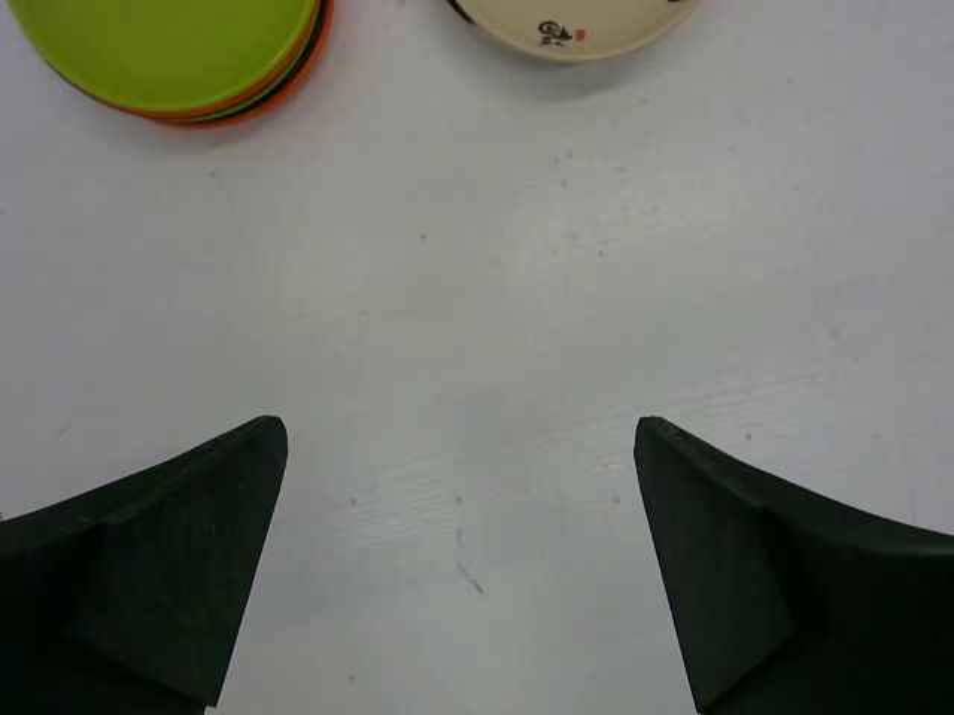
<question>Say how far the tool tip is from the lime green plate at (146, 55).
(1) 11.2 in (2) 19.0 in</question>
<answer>1</answer>
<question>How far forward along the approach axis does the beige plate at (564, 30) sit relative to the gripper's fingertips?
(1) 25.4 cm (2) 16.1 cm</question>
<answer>1</answer>
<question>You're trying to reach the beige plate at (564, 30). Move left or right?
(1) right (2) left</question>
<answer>1</answer>
